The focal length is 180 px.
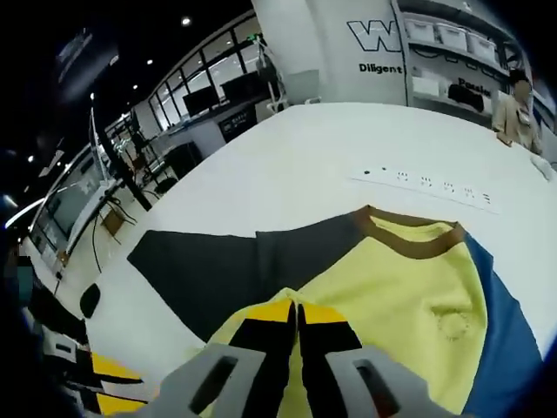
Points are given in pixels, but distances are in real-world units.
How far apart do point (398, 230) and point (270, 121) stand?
66.6cm

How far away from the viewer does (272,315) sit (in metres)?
0.090

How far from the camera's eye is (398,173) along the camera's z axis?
254 millimetres

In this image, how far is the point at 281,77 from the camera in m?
1.742

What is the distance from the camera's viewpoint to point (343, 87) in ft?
5.950

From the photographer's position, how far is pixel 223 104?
7.537ft

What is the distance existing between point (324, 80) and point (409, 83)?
967 mm

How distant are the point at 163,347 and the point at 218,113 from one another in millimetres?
2122

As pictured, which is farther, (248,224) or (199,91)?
(199,91)

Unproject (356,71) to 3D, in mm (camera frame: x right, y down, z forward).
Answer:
(823, -1762, 1585)

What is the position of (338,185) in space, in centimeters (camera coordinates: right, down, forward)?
(7.7, -4.9, 26.7)

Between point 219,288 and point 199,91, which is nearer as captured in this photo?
point 219,288

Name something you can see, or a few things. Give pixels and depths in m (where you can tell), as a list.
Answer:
- shirt (409, 296): 0.123 m
- brown collar band (409, 239)
- pale strip (426, 185): 0.220 m
- grey sleeve (226, 270): 0.199 m

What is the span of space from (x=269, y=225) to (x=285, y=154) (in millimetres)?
213

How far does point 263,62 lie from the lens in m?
1.642

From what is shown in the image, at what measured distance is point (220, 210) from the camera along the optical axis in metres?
0.297

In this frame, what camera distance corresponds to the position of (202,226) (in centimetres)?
27.7

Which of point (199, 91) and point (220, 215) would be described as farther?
point (199, 91)
